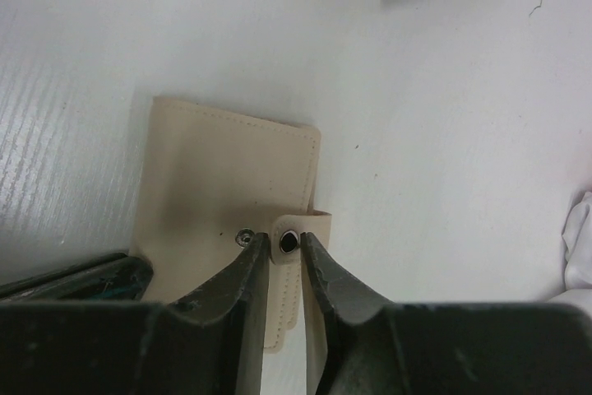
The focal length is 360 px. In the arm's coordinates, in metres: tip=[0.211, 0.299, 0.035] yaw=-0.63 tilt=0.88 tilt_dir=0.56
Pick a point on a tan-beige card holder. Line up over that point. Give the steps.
Tan-beige card holder: at (229, 170)
Where the gripper would land: (277, 235)
Offset right in the picture ≈ -0.019 m
Offset up in the picture ≈ 0.028 m
Picture right, in the arm's axes = (cos(yaw), sin(yaw)) = (cos(-0.63), sin(-0.63)) = (0.808, -0.589)
Picture up, in the arm's axes = (-sin(yaw), cos(yaw)) = (0.589, 0.808)
Move = offset right × picture right + offset up × picture up = -0.019 × (0.808, -0.589) + 0.028 × (0.589, 0.808) = (0.001, 0.034) m
New position = tip + move = (0.211, 0.299) + (0.001, 0.034) = (0.212, 0.333) m
Distance to move = √(0.001² + 0.034²) = 0.034 m
Lined up already (within 0.02 m)? 0.034 ≥ 0.02, so no
